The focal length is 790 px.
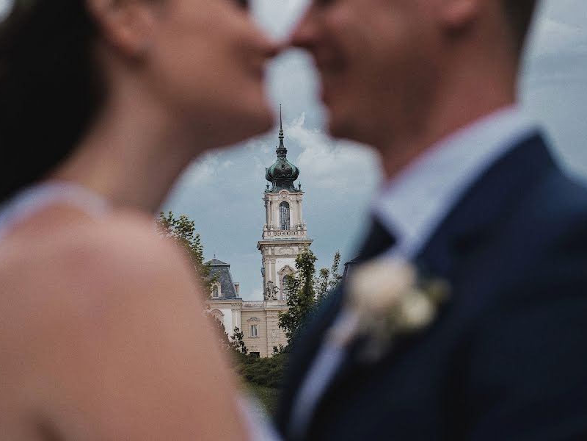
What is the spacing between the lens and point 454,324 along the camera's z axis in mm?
1592

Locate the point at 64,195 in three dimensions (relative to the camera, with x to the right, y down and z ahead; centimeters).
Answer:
(-49, -5, 168)

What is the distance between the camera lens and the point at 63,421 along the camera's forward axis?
1.41 metres

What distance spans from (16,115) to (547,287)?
1267mm

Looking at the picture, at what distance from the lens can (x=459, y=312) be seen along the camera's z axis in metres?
1.60

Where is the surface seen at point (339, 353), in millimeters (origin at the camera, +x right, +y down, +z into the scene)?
(102, 294, 1750)

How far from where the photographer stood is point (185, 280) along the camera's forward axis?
59.3 inches

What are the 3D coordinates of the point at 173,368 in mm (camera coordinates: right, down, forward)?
(-215, 265, 1418)

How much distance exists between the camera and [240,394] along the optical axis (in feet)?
6.00

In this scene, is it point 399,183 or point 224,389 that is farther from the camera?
point 399,183

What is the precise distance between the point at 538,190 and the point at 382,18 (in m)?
0.54

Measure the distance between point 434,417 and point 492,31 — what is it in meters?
0.89

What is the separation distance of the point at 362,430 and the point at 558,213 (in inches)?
23.7

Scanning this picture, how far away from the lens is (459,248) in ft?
5.60

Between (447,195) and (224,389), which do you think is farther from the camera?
(447,195)

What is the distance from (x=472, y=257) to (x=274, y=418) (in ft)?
2.72

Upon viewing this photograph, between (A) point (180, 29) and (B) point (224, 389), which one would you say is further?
(A) point (180, 29)

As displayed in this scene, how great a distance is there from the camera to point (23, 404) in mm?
1448

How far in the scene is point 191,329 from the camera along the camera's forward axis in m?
1.46

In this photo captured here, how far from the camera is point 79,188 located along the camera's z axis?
171 cm

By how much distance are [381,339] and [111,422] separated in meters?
0.57
